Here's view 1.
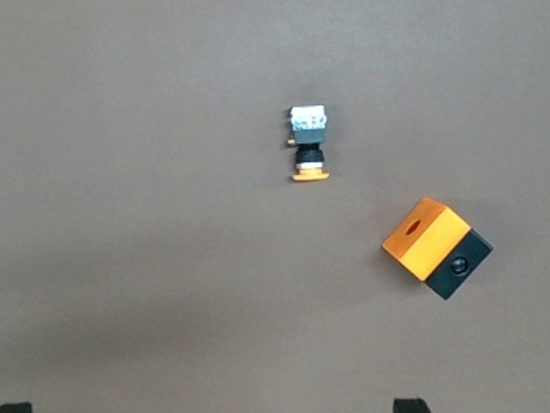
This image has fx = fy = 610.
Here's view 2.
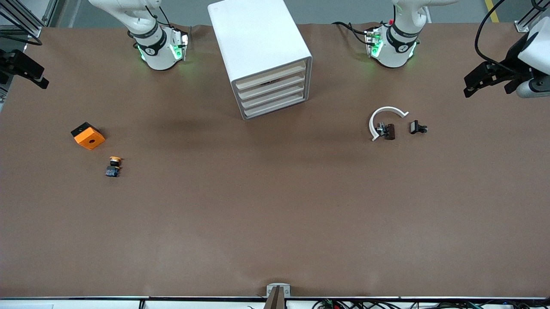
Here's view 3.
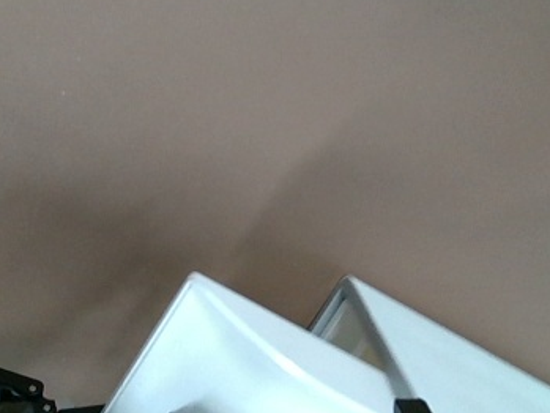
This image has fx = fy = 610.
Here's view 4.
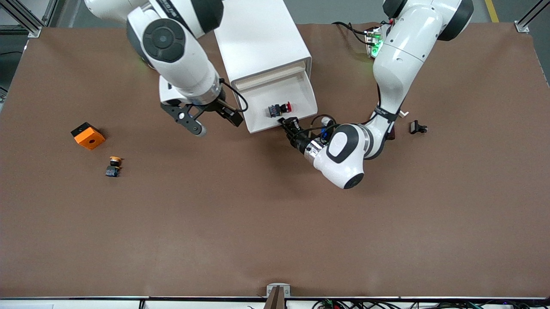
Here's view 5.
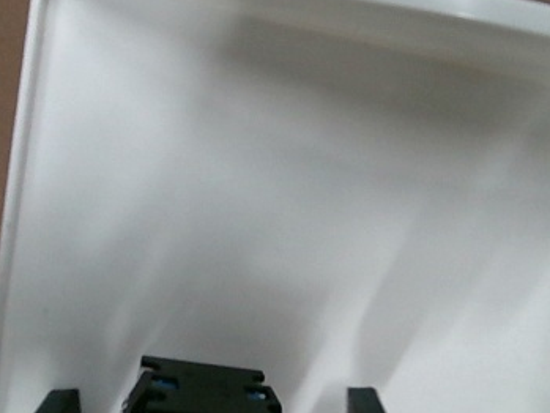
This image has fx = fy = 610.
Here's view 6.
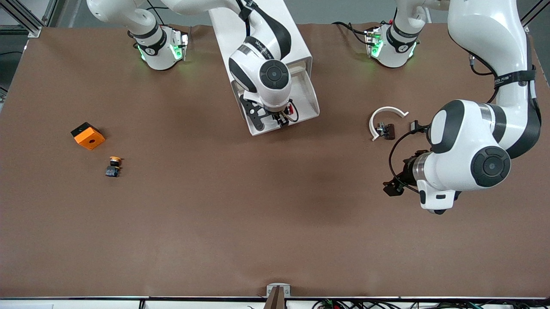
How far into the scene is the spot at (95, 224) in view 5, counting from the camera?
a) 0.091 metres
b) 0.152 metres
b)

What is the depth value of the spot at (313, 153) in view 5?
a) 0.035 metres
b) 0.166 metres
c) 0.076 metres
b)

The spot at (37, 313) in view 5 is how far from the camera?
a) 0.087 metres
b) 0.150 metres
b)

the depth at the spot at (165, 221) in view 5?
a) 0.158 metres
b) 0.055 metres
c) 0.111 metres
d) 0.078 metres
a)

